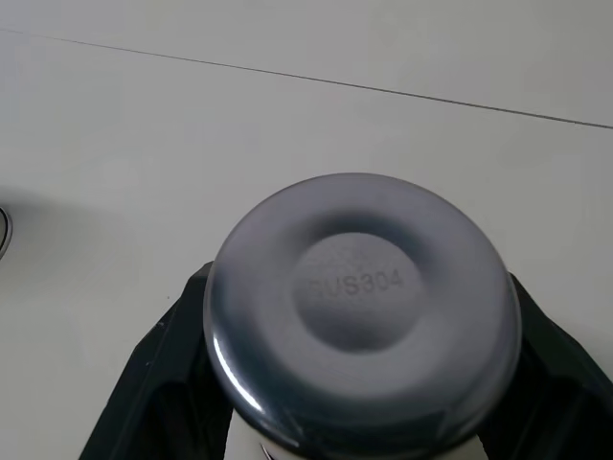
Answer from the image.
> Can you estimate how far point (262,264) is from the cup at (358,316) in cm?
1.8
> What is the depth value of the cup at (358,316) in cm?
5.9
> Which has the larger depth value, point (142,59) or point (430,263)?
point (142,59)
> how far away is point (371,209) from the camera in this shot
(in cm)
6.7
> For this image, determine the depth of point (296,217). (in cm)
6.7
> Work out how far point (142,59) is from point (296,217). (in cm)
25.3
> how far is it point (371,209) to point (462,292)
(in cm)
2.0
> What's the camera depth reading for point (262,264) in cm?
6.3
